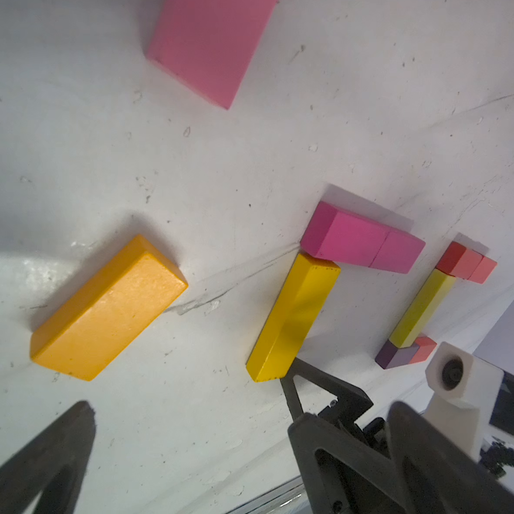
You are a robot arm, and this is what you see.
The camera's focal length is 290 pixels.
Input: Looking down the gripper's axis, how far ahead of the tips is the purple block seen at (395, 355), in m? Roughly is fine. Number only.
Output: 0.18
Input: What's the sideways correction so the jaws line up with the purple block seen at (395, 355), in m? Roughly is fine. Number only. Count right as positive.
Output: 0.17
